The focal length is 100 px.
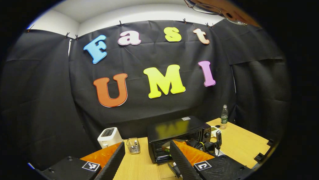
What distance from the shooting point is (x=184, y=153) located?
0.096 metres

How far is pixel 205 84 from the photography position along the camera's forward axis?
0.919 metres

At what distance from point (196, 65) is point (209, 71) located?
164 millimetres

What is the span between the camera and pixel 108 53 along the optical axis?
2.579 ft

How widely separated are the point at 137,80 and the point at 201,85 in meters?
0.606

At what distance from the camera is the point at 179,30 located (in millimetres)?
943

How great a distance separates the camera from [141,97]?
0.805 metres

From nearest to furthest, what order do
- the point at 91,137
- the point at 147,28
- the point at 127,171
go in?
1. the point at 127,171
2. the point at 91,137
3. the point at 147,28

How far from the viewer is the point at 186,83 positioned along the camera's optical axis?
893mm

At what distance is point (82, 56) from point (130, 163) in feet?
3.779

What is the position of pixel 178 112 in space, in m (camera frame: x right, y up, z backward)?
(0.178, -0.223, -0.849)

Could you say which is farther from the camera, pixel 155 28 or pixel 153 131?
pixel 155 28

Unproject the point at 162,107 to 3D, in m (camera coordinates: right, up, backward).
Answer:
(0.028, -0.171, -0.826)

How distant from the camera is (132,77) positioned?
812 millimetres

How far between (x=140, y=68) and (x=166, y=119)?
0.557 m

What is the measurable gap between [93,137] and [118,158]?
962 mm

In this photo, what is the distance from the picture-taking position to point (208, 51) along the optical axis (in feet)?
3.156

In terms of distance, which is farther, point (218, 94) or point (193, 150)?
point (218, 94)

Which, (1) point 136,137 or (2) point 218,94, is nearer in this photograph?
(1) point 136,137

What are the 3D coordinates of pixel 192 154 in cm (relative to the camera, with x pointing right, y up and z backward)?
(4.2, -8.5, -8.8)

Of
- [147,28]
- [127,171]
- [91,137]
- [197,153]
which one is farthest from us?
[147,28]

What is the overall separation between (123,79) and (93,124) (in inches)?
22.72

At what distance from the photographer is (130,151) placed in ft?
1.678
